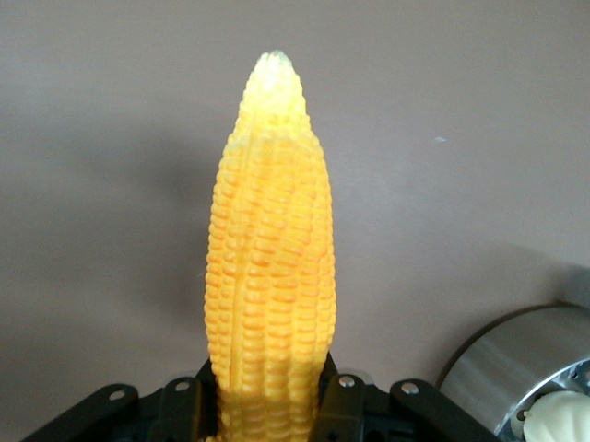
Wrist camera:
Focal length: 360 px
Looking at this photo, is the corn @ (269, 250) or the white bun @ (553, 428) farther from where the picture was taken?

the white bun

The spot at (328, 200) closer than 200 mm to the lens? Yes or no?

yes

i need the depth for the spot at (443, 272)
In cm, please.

approx. 31.7 cm

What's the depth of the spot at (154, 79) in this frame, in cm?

approx. 28.4 cm

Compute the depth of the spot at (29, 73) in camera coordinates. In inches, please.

approx. 10.9 in

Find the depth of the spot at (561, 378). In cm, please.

approx. 33.5 cm

